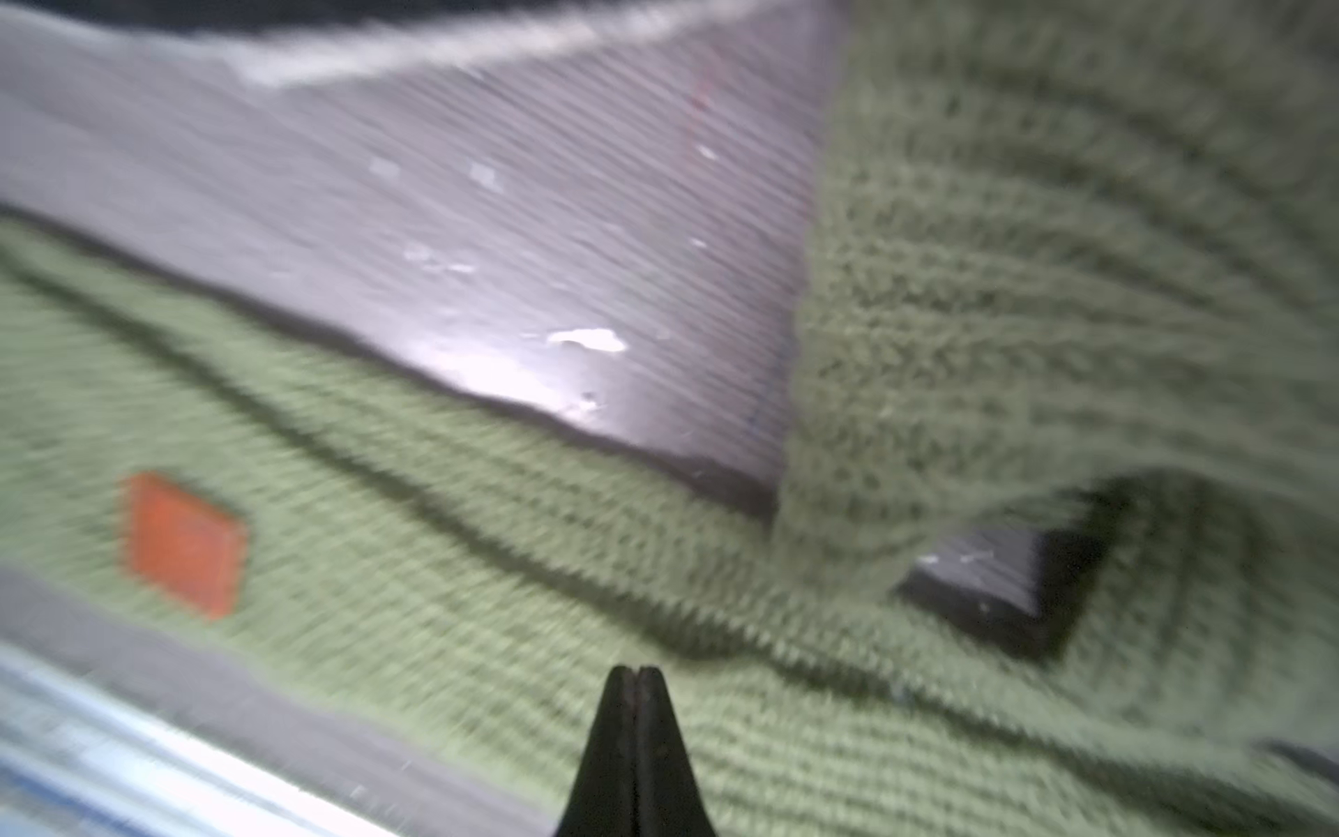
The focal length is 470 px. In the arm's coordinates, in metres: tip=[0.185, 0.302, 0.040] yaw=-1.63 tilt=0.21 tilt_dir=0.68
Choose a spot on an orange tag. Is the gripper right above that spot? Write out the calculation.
Orange tag: at (183, 538)
Where the gripper would land: (664, 627)
Offset right in the picture ≈ -0.119 m
Offset up in the picture ≈ 0.015 m
Picture right, in the arm's axes = (cos(yaw), sin(yaw)) = (cos(-1.63), sin(-1.63)) = (-0.059, -0.998)
Picture up, in the arm's axes = (-sin(yaw), cos(yaw)) = (0.998, -0.059)
Move = offset right * picture right + offset up * picture up = -0.119 * (-0.059, -0.998) + 0.015 * (0.998, -0.059) = (0.022, 0.118) m
New position = tip + move = (0.185, 0.302) + (0.022, 0.118) = (0.207, 0.420) m
Distance to move = sqrt(0.022^2 + 0.118^2) = 0.120 m
Lined up (within 0.02 m)? 0.120 >= 0.02, so no
